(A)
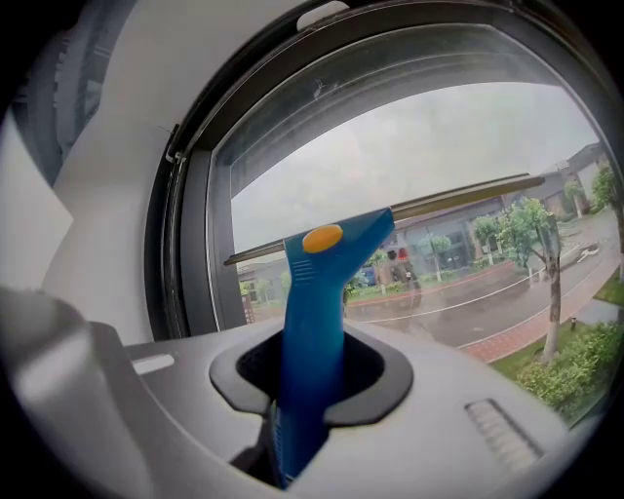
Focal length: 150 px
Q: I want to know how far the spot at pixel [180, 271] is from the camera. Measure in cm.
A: 20.5 cm
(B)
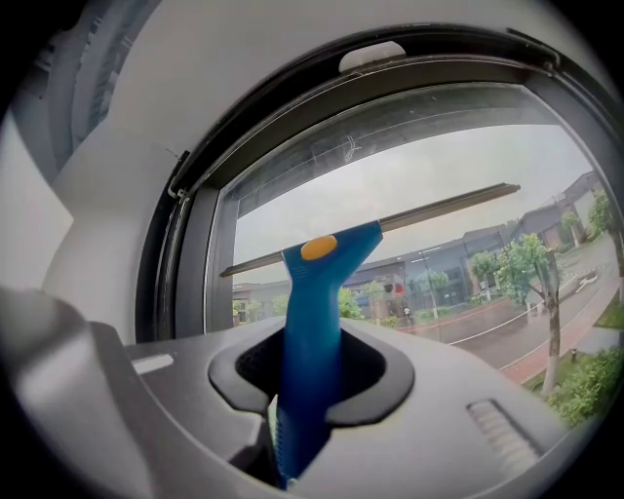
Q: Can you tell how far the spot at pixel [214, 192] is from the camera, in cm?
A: 29.9 cm
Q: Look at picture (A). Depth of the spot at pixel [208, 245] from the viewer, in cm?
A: 26.6 cm
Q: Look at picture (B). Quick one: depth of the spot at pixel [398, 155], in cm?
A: 15.4 cm
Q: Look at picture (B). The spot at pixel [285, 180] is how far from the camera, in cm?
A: 23.1 cm
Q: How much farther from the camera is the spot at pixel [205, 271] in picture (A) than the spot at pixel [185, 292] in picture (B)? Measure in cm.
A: 4.7 cm
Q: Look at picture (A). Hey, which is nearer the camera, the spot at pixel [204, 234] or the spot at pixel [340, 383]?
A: The spot at pixel [340, 383]
